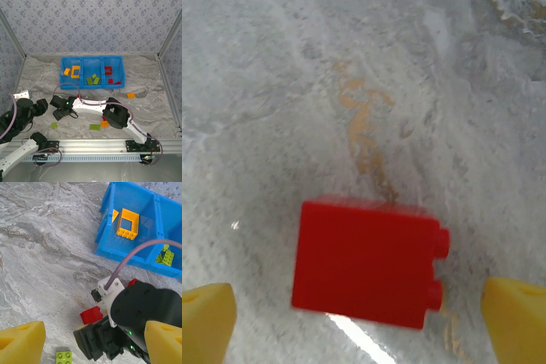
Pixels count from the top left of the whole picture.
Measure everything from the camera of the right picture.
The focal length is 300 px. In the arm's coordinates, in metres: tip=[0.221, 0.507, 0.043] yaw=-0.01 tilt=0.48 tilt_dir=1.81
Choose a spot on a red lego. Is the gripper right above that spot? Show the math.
Red lego: at (369, 261)
Going straight down, the gripper lands at: (358, 293)
Gap right in the picture: about 0.005 m
Gap up in the picture: about 0.014 m
Picture right, in the arm's axes = (cos(yaw), sin(yaw)) = (cos(-0.01), sin(-0.01)) = (1.000, -0.010)
Picture up, in the arm's axes = (-sin(yaw), cos(yaw)) = (0.010, 1.000)
Move = gap right * picture right + gap up * picture up = 0.005 * (1.000, -0.010) + 0.014 * (0.010, 1.000) = (0.005, 0.014) m
New position = tip + move = (0.221, 0.507) + (0.005, 0.014) = (0.226, 0.521) m
Length of the move = sqrt(0.005^2 + 0.014^2) = 0.015 m
Lined up (within 0.02 m)? 0.015 < 0.02, so yes
